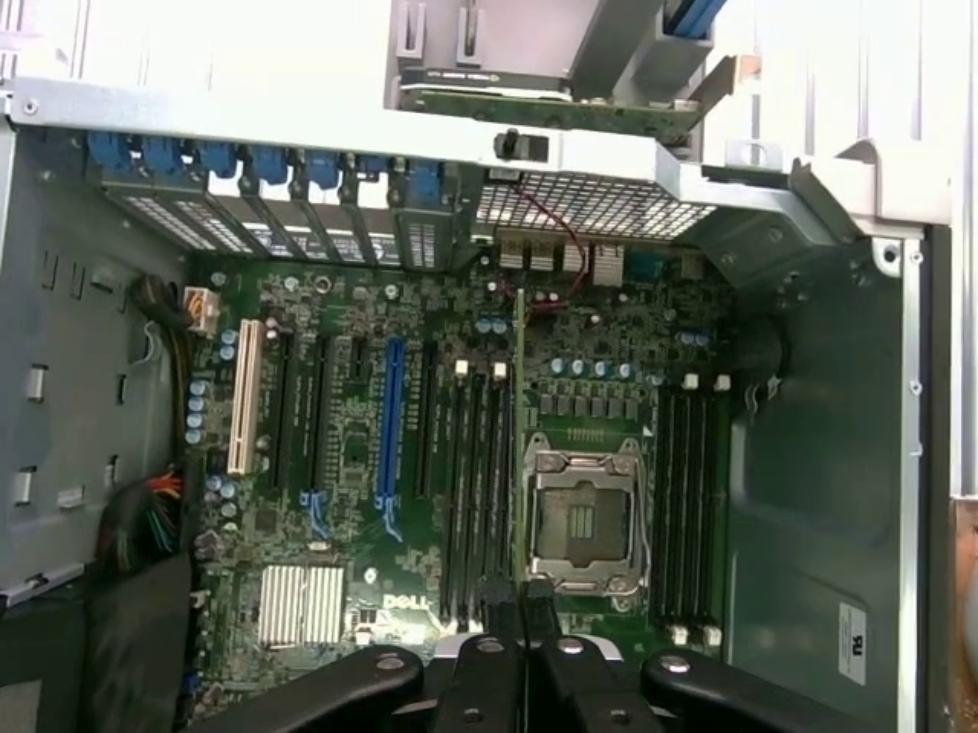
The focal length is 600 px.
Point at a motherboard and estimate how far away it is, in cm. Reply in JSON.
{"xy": [408, 435], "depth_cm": 35.3}
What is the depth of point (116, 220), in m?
0.269
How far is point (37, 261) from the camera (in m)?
0.219
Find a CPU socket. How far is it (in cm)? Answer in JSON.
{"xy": [589, 545], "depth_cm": 35.6}
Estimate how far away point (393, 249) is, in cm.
31.5
